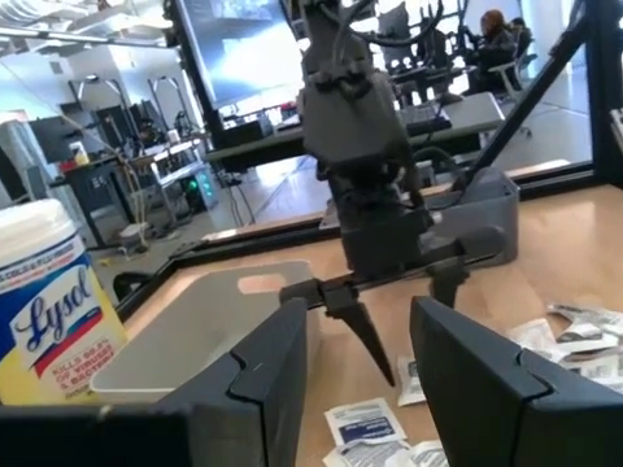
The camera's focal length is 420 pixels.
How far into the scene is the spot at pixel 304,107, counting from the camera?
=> 0.278 meters.
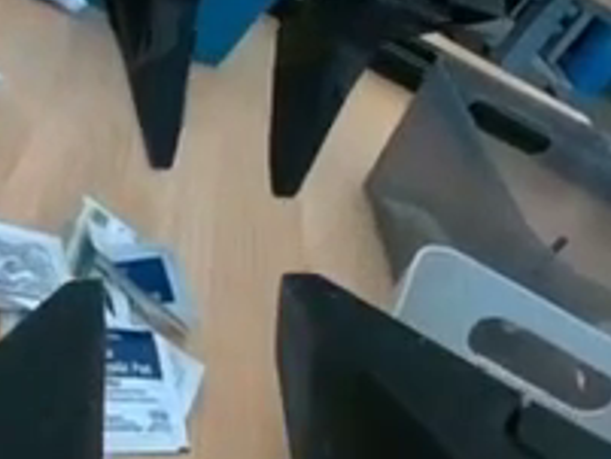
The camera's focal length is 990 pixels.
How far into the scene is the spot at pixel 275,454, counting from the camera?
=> 0.357 meters.
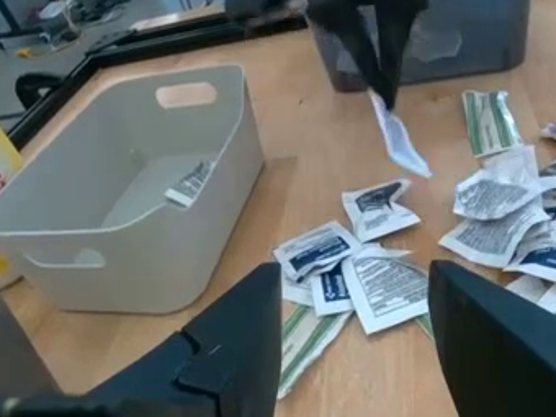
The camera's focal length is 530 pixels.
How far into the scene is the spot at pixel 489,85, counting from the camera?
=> 0.436 meters.
